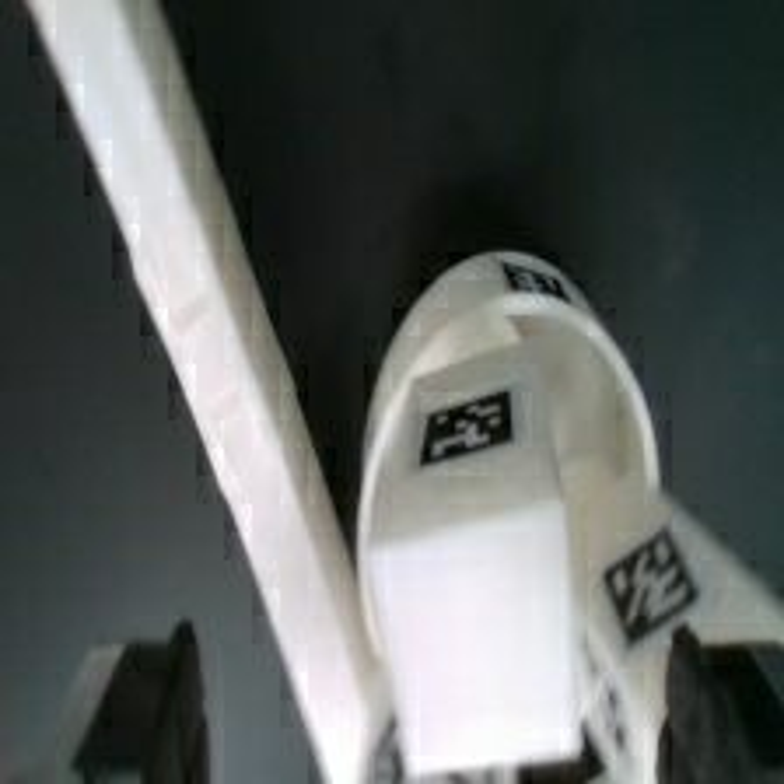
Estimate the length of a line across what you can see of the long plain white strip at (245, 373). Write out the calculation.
True size ≈ 3.5 cm
Edges: (188, 395), (283, 359)
Apparent size = √((283 − 188)² + (395 − 359)²) = 102 px
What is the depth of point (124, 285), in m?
0.195
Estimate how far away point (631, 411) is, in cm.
18.5
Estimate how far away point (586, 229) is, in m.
0.198
